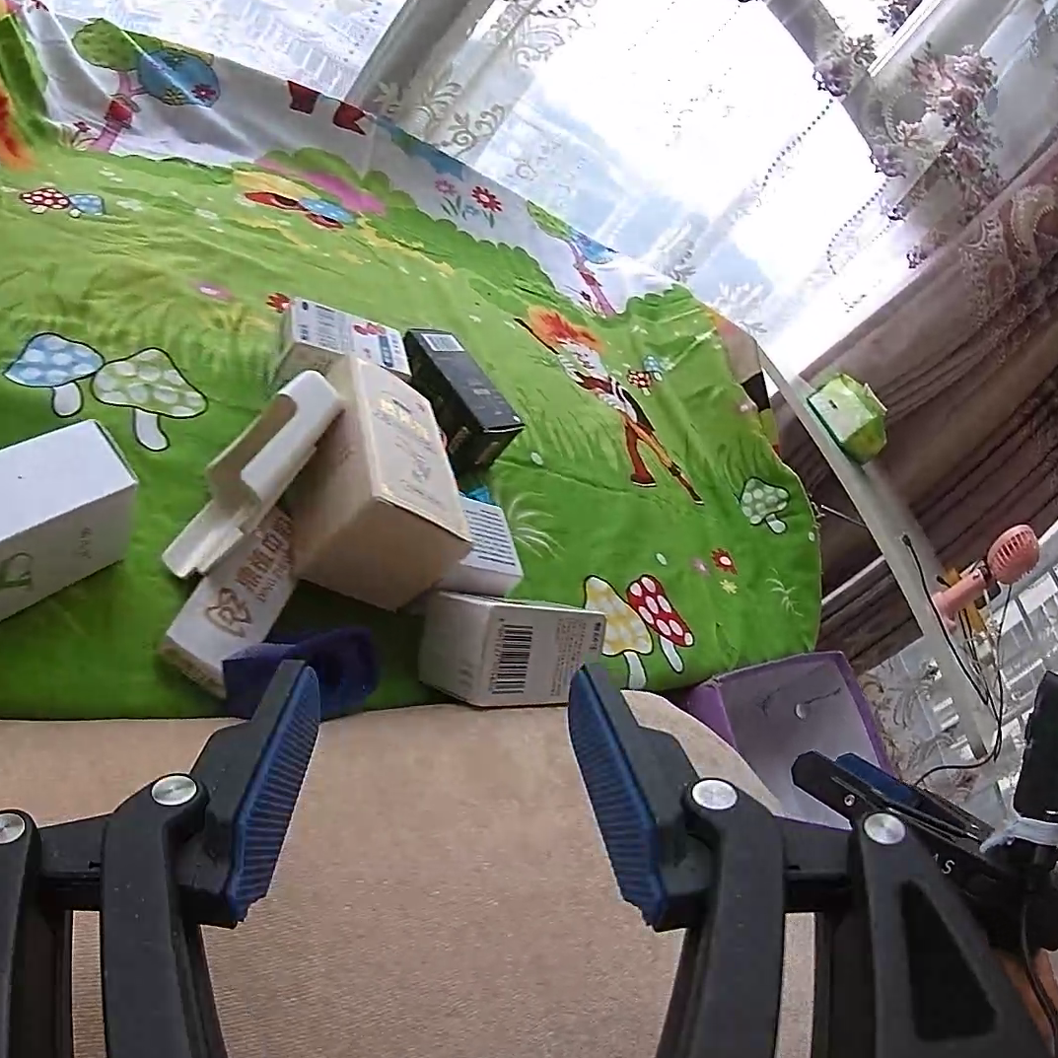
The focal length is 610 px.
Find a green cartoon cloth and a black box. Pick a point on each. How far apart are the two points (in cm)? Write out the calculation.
Green cartoon cloth: pixel (254, 308), depth ≈ 35.1 cm
Black box: pixel (461, 406), depth ≈ 33.3 cm
Gap across the image ≈ 14.4 cm
Depth gap = 35.1 - 33.3 = 1.8 cm
Distance = √(gap across the image² + depth gap²) = √(14.4² + 1.8²) = 14.5 cm
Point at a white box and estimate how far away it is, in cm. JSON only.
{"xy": [13, 529], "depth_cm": 14.7}
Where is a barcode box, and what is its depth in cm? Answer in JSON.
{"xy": [511, 648], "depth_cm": 22.4}
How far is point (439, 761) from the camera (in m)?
0.17
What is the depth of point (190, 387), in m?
0.28
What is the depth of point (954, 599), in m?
0.61
